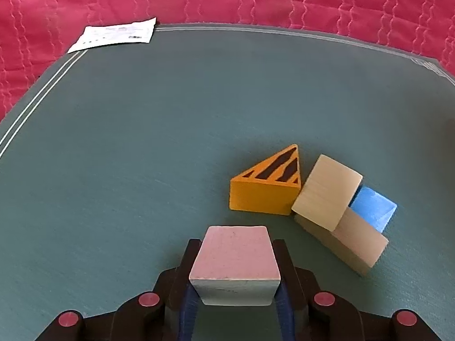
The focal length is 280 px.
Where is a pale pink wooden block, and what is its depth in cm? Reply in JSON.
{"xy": [236, 266], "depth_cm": 9.8}
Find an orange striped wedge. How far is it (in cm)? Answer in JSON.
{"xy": [268, 183], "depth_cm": 15.8}
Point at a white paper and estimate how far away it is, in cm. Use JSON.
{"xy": [115, 34], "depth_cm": 39.7}
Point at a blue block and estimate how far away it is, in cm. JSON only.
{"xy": [374, 208], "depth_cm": 17.2}
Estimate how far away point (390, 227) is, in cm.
17.7
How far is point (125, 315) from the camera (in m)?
0.068
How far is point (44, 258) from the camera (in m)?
0.139
